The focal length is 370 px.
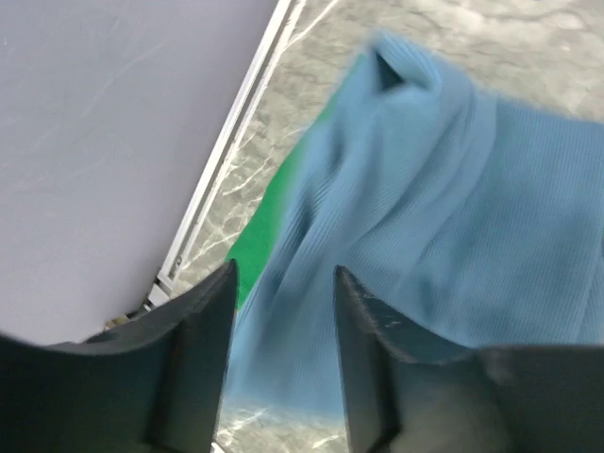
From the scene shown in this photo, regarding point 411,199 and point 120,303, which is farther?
point 120,303

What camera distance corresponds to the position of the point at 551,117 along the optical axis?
0.193m

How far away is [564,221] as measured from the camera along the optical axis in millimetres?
182

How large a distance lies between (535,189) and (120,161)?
278mm

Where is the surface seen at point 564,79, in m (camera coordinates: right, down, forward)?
(0.147, -0.083, 0.204)

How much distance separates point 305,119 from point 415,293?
15.0 cm

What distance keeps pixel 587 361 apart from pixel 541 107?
0.225 metres

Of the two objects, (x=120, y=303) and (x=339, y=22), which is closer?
(x=339, y=22)

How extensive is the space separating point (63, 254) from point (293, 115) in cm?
21.3

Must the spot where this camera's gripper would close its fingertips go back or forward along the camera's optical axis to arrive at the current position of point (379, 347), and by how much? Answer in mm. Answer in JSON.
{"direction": "back", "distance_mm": 79}

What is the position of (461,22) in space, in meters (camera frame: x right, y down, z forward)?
(0.098, -0.126, 0.223)

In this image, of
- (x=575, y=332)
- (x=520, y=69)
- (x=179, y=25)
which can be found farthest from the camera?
(x=179, y=25)

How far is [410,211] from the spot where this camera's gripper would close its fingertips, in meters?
0.082

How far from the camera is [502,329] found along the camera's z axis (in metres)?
0.191

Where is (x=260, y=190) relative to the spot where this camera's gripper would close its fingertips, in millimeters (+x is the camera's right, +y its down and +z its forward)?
(-26, -49, 150)

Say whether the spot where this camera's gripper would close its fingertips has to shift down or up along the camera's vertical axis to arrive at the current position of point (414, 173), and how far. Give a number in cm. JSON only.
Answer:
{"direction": "up", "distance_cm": 4.6}

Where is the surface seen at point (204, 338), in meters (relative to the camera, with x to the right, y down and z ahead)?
(-0.026, 0.029, 0.099)

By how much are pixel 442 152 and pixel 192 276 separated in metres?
0.246

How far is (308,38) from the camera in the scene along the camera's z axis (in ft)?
0.878

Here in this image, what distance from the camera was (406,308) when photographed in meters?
0.205

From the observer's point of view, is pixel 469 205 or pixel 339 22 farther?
pixel 339 22

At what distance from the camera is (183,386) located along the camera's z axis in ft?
0.273

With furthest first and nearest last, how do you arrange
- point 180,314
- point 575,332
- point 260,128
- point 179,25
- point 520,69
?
point 260,128, point 179,25, point 520,69, point 575,332, point 180,314

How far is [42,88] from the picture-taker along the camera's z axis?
0.210 m

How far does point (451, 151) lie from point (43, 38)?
0.225 metres

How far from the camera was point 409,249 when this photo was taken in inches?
7.84

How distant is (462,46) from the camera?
0.224m
